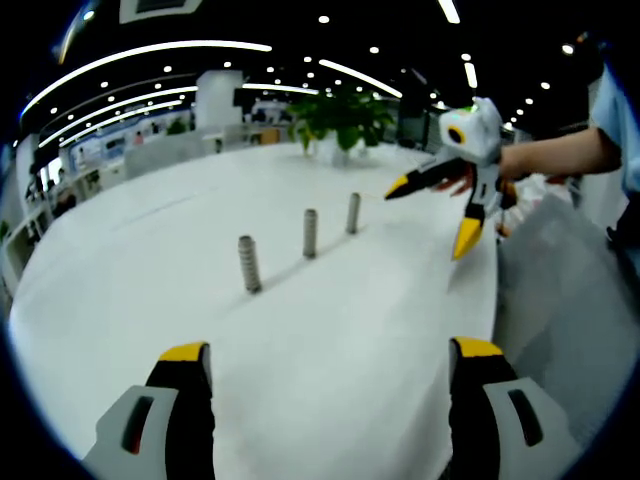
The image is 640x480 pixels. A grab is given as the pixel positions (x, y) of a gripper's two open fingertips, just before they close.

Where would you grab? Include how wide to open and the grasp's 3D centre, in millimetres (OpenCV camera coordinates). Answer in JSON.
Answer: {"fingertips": [[230, 271], [269, 264]], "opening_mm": 36, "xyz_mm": [-68, 21, 183]}

